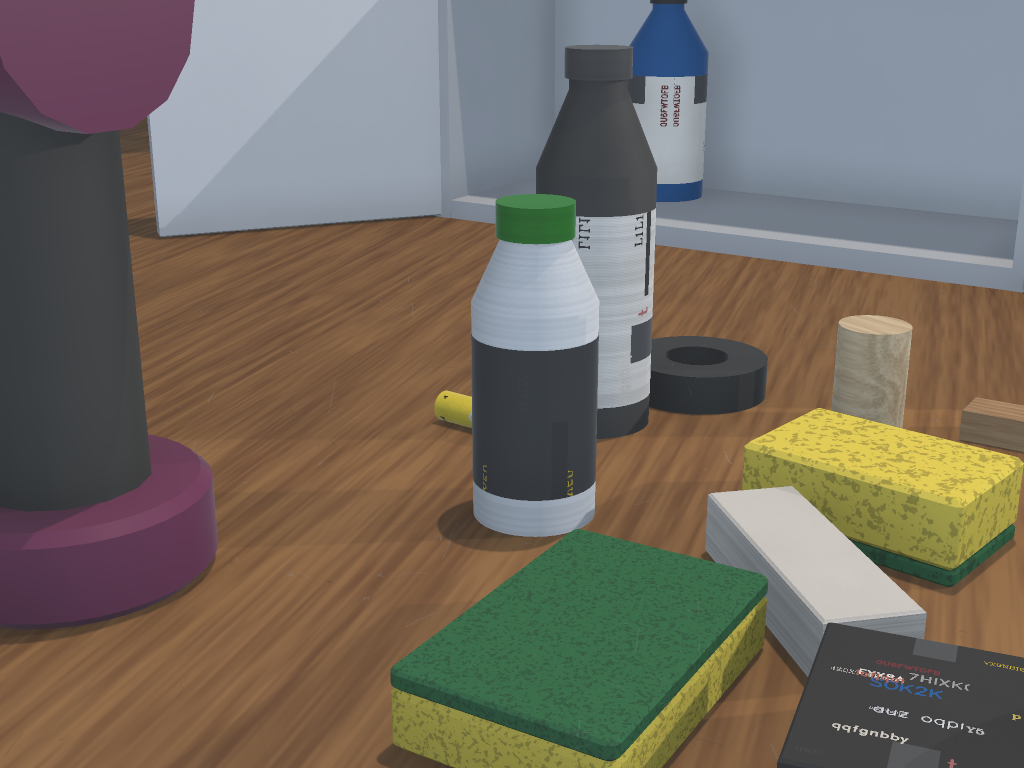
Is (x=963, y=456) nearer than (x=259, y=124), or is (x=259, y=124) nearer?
(x=963, y=456)

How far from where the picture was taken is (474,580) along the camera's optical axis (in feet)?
1.533

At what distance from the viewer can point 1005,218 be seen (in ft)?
3.316

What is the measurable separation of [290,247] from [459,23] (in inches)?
9.32

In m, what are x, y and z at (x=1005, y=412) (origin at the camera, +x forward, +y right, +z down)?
(0.591, 0.224, 0.013)

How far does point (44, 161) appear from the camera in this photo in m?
0.406

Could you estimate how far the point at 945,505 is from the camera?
45.4 centimetres

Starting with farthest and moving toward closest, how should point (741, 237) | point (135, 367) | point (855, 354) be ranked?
point (741, 237) > point (855, 354) > point (135, 367)

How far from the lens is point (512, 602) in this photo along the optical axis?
1.304 ft

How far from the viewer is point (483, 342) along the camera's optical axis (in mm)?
487

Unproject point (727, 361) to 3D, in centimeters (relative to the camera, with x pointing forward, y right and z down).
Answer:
(65.1, 10.7, -1.1)

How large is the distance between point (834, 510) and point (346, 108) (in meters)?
0.662

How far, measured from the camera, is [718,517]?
0.472 metres

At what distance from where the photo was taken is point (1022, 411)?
1.945 feet

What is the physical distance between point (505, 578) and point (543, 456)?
0.050m

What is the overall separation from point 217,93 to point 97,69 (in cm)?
61.9

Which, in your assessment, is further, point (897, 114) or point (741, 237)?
point (897, 114)
